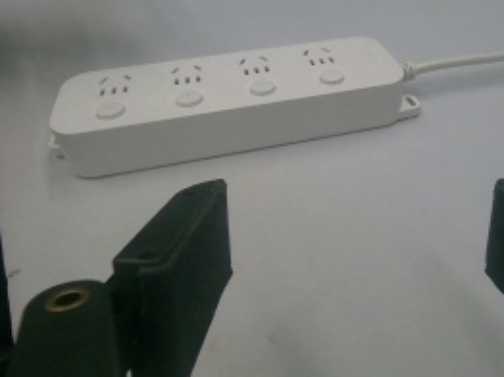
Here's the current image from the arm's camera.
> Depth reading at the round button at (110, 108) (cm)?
23 centimeters.
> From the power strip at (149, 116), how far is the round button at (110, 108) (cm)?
2 centimeters.
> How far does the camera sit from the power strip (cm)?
23 centimeters.
